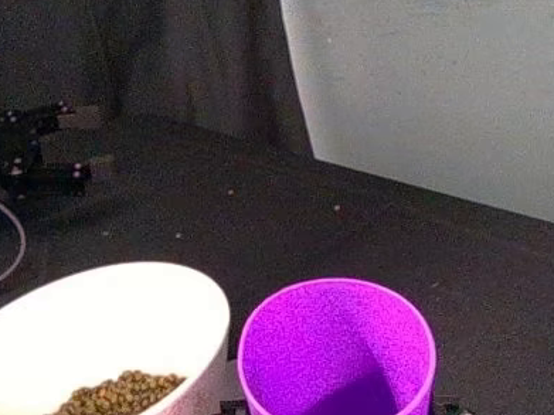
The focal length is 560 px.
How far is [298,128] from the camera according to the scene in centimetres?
96.9

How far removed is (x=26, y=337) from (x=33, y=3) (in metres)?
0.683

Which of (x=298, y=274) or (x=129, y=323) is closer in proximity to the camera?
(x=129, y=323)

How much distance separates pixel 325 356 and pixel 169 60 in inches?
34.32

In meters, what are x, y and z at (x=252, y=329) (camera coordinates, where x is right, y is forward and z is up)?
(-0.006, 0.155, -0.033)

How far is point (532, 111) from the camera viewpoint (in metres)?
0.720

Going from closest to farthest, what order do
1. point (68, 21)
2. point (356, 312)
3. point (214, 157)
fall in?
point (356, 312)
point (214, 157)
point (68, 21)

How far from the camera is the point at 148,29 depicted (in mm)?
929

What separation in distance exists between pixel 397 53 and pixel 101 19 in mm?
473

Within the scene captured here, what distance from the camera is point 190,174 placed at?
64.3 cm

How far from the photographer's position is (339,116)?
1016 millimetres

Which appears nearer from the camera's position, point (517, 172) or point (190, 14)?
point (517, 172)

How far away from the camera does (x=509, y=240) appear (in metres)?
0.419

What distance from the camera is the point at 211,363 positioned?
0.236 metres

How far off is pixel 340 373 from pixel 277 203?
37.1cm

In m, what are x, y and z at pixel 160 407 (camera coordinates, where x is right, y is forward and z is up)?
(-0.043, 0.215, -0.075)

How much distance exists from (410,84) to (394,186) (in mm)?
385

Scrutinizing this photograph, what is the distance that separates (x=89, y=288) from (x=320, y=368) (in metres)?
0.185

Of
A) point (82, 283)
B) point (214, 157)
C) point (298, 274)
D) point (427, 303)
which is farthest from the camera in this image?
point (214, 157)

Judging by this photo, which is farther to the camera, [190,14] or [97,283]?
[190,14]

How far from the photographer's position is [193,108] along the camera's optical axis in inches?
39.57

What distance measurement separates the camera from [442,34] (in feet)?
2.542

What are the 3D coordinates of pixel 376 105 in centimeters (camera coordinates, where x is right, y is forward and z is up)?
(16.8, 93.2, 17.3)
